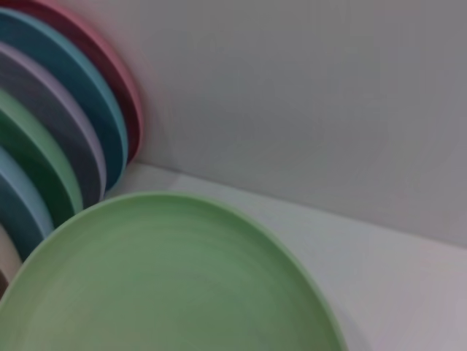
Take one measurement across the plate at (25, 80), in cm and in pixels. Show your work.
True size ≈ 14.2 cm
Edge pixels: (3, 44), (104, 189)
Size in pixels = √((104 - 3)² + (189 - 44)²) = 177 px
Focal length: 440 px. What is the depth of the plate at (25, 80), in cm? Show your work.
Depth = focal length × true size / size in pixels = 440 × 14.2 / 177 = 35.3 cm
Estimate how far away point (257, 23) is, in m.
0.33
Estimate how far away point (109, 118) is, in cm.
38.7
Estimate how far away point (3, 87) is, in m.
0.36
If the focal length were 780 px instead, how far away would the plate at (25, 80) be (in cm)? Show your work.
Depth = focal length × true size / size in pixels = 780 × 14.2 / 177 = 62.6 cm
